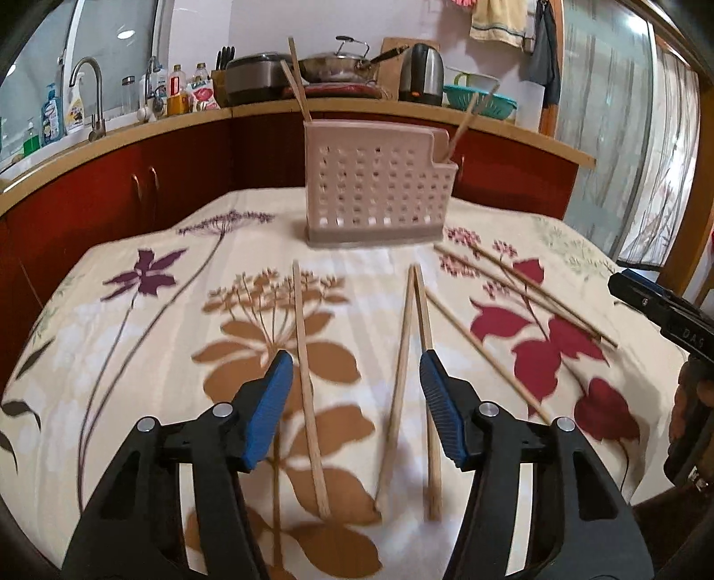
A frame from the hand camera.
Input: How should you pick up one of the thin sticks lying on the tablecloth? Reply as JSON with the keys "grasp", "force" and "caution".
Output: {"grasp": "close the fingers across the stick near its middle", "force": "light", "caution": "avoid pinching the tablecloth or knocking nearby sticks"}
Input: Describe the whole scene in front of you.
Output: You are facing a table with a pale cloth printed with flowers and leaves, with thin wooden sticks scattered on it and a pinkish basket at the far side. Behind it is a curved kitchen counter with dark red cupboards, holding pots, bottles and a kettle. A second black gripper reaches in from the right, held by a hand.
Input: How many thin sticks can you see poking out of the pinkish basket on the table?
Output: Three sticks
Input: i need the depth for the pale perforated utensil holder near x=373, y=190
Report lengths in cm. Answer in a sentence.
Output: The camera is separated from the pale perforated utensil holder near x=373, y=190 by 29.0 centimeters.
